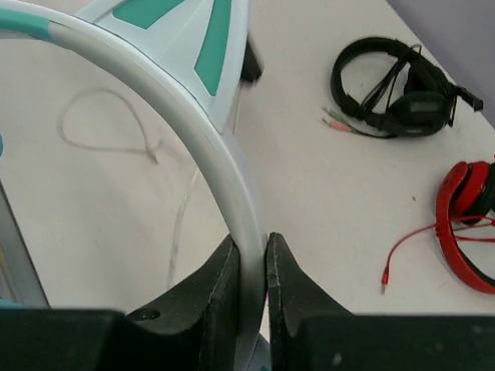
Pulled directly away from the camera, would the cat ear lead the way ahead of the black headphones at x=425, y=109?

no

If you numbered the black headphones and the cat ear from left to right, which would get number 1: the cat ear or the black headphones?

the cat ear

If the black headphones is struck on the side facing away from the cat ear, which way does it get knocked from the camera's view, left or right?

left

